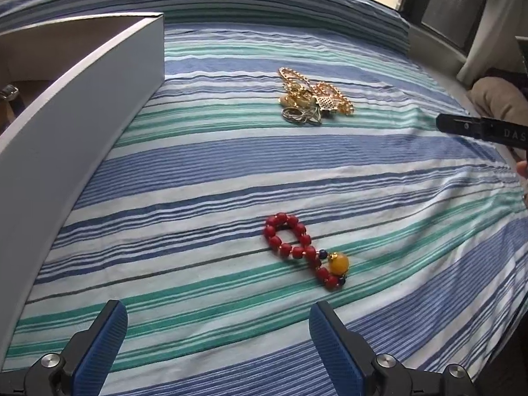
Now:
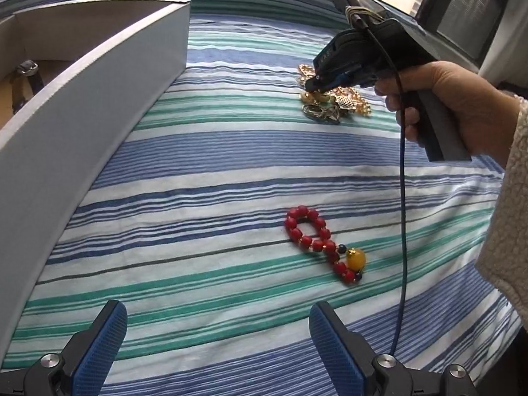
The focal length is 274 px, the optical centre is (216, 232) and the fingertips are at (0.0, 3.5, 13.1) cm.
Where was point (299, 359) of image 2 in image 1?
[282, 367]
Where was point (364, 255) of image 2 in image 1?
[346, 259]
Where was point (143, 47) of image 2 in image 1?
[121, 62]
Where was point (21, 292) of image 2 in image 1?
[12, 312]
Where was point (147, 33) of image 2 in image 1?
[123, 48]
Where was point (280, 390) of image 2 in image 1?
out of view
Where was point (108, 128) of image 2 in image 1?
[90, 145]
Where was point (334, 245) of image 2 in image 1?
[315, 251]
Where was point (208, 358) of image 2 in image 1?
[190, 369]
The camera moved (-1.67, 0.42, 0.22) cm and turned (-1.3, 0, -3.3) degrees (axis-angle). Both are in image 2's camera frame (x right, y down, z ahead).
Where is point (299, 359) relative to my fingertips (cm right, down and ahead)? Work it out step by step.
In image 1: (282, 367)
Lens distortion: too large to triangulate
Estimated depth ≈ 16.9 cm
Right of the camera ≈ 5.7 cm
Down from the camera ≈ 8.9 cm
From the fingertips = (right, down, depth) - fingertips = (5.7, 8.9, 16.9) - (0.0, 3.5, 13.1) = (5.7, 5.4, 3.8) cm
Would closing now pinch that exact spot? no
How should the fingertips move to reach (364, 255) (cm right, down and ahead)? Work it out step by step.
In image 1: (346, 259)
Lens distortion: too large to triangulate
Estimated depth ≈ 20.0 cm
Right of the camera ≈ 12.1 cm
Down from the camera ≈ 1.9 cm
From the fingertips = (right, down, depth) - fingertips = (12.1, 1.9, 20.0) - (0.0, 3.5, 13.1) = (12.1, -1.6, 6.9) cm
Would closing now pinch that exact spot? no
